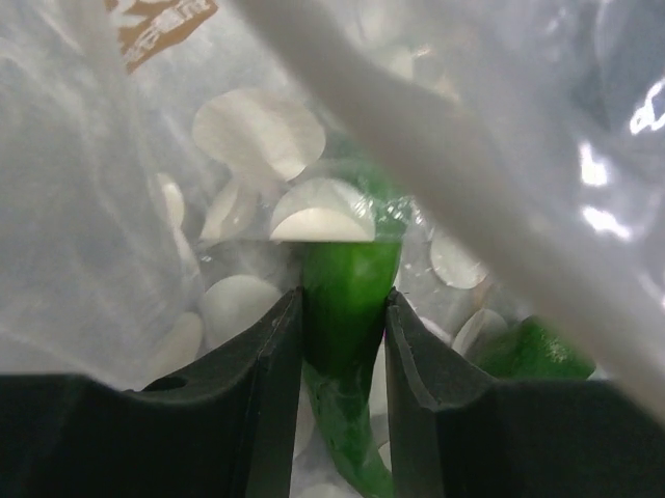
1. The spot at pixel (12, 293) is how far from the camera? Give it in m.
~0.138 metres
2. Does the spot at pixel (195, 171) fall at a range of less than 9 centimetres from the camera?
No
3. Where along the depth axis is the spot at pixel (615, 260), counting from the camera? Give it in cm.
~18.7 centimetres
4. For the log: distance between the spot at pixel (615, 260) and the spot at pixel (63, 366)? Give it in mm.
~213 millimetres
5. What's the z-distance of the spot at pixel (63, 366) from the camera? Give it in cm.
~14.6 centimetres
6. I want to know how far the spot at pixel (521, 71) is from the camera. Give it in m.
~0.156 metres
